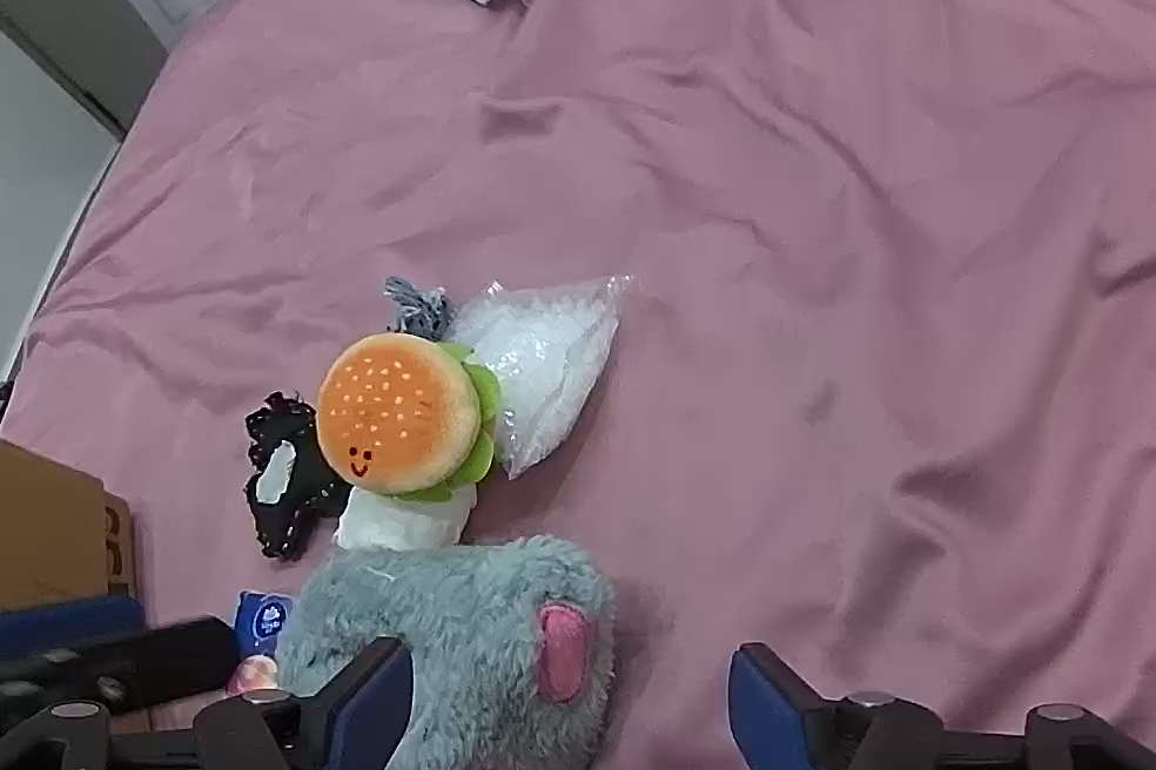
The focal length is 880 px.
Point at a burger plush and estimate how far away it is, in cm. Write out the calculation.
Location: (404, 411)
Endpoints: (391, 495), (421, 340)
Size in the image = √((421 − 391)² + (495 − 340)²) = 158 px
Real size ≈ 4.8 cm
Distance = focal length × real size / size in the image = 880 × 4.8 / 158 = 26.7 cm
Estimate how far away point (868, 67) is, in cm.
30.7
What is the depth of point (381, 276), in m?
0.381
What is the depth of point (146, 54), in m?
1.359
